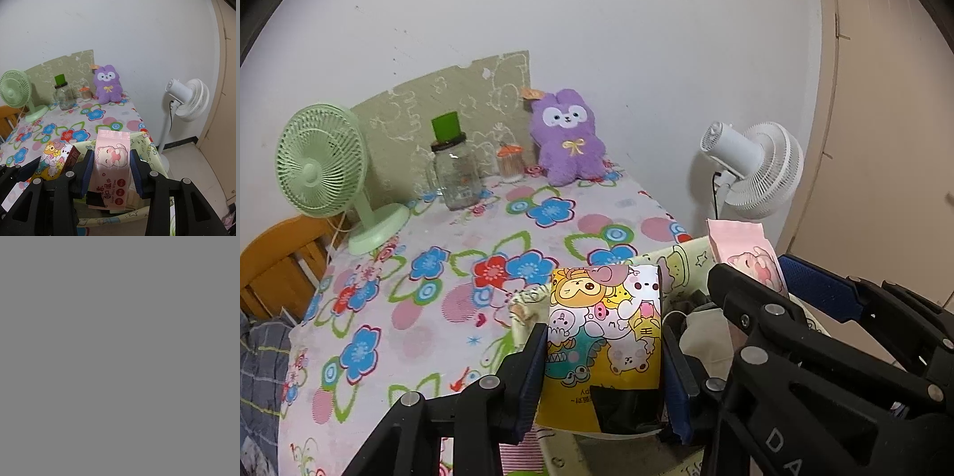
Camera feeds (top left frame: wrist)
How far from the camera would you say the pink cat-print wet wipes pack at (111, 163) is? (in inches) Number only. Answer: 4.3
How far from the camera would you say the spot at (113, 181) is? (in inches) Number only. Answer: 4.0
How far from the camera would you say the tissue pack at (56, 159) is? (in inches) Number only. Answer: 4.5
How far from the camera would you say the spot at (175, 54) is? (in inches) Number only. Answer: 23.2
How far from the camera would you say the white floor fan at (187, 99) is? (in inches) Number only. Answer: 21.9
How far from the camera would you say the spot at (40, 67) is? (in inches) Number only. Answer: 20.0
What distance is the spot at (122, 78) from the camera at? (in inches) Number only. Answer: 25.5
